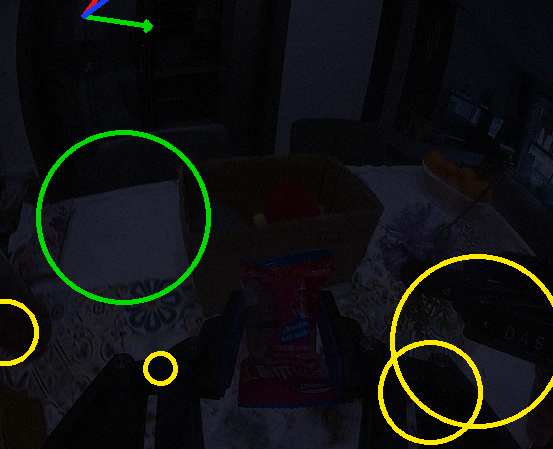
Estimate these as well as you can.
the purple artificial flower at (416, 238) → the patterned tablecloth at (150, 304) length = 33.8 cm
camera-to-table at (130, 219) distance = 44.4 cm
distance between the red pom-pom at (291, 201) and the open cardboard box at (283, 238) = 8.5 cm
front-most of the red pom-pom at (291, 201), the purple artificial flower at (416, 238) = The purple artificial flower
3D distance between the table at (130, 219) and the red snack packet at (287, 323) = 46.5 cm
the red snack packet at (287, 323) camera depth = 9.5 cm
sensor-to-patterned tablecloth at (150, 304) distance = 31.1 cm
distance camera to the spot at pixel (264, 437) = 19.5 cm
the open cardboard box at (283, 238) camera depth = 25.5 cm
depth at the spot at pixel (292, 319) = 9.6 cm
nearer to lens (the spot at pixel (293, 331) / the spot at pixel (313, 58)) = The spot at pixel (293, 331)
